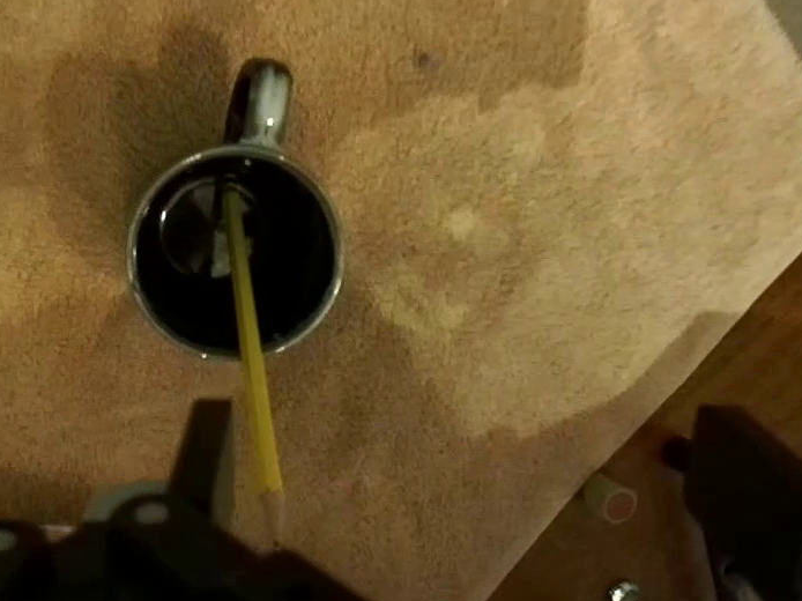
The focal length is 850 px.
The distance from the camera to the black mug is 362 mm.
